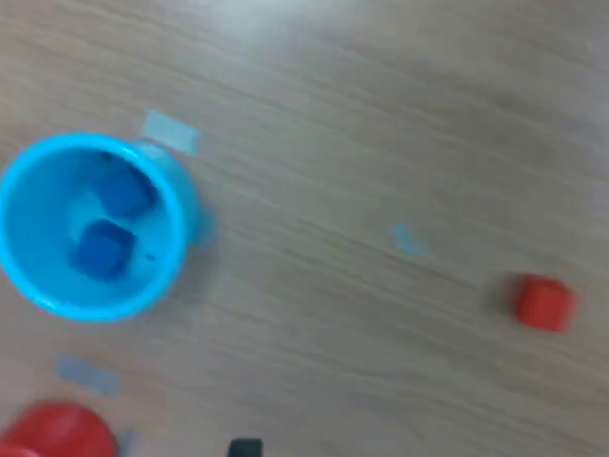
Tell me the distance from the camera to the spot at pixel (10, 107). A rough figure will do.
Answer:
386 millimetres
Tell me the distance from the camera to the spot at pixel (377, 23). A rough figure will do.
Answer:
362 millimetres
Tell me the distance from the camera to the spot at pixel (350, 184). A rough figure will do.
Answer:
387 millimetres
